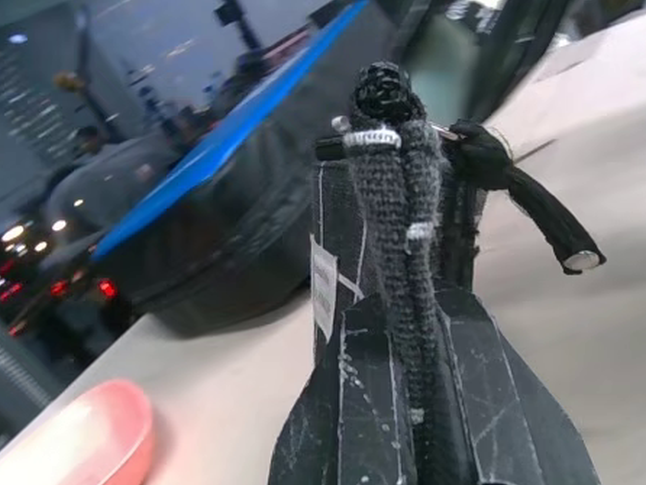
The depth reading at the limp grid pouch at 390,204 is 0.073 meters.
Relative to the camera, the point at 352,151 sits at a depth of 0.077 meters.
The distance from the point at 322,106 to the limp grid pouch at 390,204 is 0.413 meters.
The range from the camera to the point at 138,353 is 0.541 meters.
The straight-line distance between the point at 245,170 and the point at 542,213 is 0.308 meters.
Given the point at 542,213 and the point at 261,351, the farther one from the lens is the point at 261,351.
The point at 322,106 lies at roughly 0.472 meters from the camera.
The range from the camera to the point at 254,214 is 0.395 meters.
